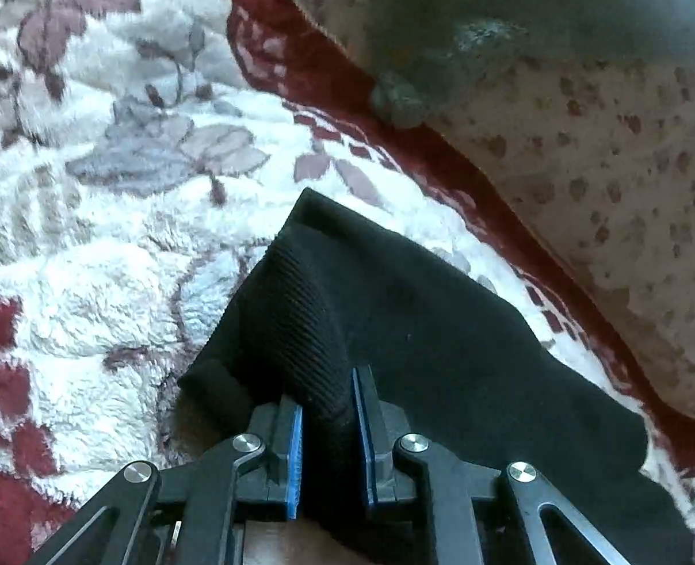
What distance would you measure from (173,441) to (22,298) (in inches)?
3.70

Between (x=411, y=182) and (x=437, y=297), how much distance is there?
16.8cm

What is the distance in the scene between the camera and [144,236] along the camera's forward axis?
149 millimetres

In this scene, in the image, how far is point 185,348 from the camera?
131 millimetres

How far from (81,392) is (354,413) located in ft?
0.34

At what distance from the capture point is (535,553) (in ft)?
0.15

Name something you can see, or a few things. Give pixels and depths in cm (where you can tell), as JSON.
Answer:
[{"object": "grey fluffy cloth", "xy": [492, 15], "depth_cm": 27.8}, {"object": "spotted cream quilt", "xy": [648, 187]}, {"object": "pants", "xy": [389, 314], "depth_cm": 14.2}]

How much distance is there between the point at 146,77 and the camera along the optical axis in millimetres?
209

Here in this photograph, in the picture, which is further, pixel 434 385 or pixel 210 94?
pixel 210 94

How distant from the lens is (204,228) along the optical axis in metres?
0.17

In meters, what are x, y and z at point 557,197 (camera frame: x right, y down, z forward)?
(0.251, -0.103, 0.361)

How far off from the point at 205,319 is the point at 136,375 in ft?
0.13

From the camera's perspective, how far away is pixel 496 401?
0.499 feet

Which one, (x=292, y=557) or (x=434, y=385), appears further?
(x=434, y=385)

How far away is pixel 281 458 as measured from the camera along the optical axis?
7.3cm

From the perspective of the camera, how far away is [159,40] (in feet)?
0.67

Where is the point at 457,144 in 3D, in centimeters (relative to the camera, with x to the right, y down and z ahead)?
(12.6, -15.7, 36.8)

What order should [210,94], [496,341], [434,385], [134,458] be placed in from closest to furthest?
[134,458]
[434,385]
[496,341]
[210,94]
